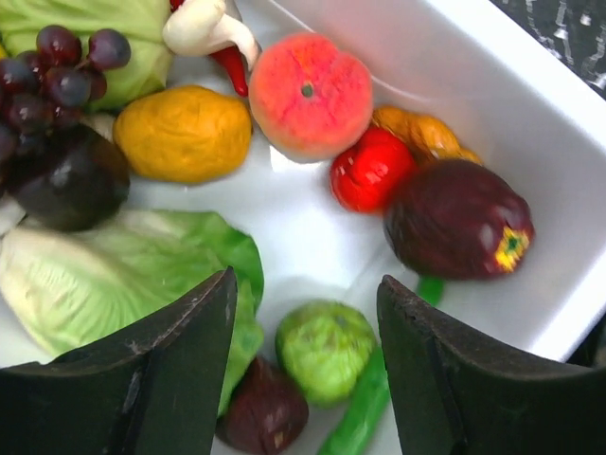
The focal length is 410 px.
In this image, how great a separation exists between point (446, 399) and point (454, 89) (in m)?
0.186

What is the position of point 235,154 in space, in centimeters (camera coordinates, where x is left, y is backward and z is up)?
(4.5, -27.4, 4.8)

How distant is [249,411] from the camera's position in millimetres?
235

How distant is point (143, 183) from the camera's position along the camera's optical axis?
0.983ft

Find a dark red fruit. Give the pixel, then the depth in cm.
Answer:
(456,218), 20.6 cm

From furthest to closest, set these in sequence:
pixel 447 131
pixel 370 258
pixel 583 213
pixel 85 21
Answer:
pixel 370 258 → pixel 447 131 → pixel 85 21 → pixel 583 213

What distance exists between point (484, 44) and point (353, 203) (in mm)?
126

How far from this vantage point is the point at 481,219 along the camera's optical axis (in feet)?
0.658

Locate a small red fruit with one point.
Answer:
[371, 170]

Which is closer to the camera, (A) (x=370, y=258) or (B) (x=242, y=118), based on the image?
(B) (x=242, y=118)

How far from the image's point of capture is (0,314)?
0.888 feet

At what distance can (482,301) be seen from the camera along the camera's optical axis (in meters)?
0.232

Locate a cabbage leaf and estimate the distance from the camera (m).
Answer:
(105, 275), 0.238 m

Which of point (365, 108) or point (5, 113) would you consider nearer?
point (5, 113)

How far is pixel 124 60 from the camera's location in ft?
0.736

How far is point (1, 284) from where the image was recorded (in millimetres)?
246

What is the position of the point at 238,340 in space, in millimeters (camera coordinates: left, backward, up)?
(40, -255, -70)

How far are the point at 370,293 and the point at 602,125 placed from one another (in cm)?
19.2

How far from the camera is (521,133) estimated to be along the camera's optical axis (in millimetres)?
205

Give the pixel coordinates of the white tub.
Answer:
[579, 161]

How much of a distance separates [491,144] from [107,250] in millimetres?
239
